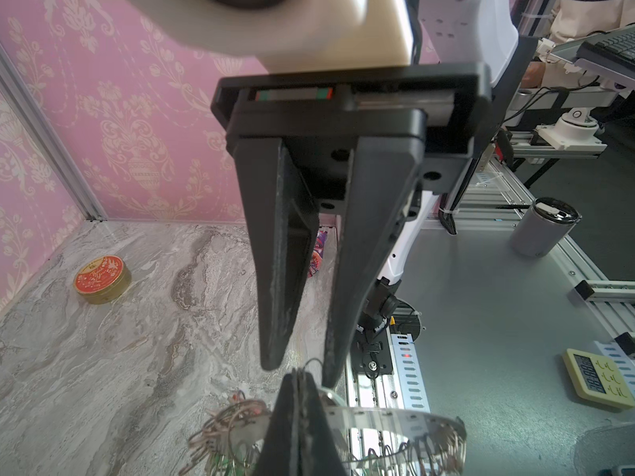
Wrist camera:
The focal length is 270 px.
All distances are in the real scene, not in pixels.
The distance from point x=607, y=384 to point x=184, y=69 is 36.5 inches.
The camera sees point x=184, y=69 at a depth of 20.9 inches.
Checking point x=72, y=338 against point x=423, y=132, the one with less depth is point x=423, y=132.
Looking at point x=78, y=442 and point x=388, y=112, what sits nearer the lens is point x=388, y=112.
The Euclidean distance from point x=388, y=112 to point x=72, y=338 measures 26.9 inches.
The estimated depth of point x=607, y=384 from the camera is 18.5 inches.
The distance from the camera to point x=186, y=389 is 17.5 inches.
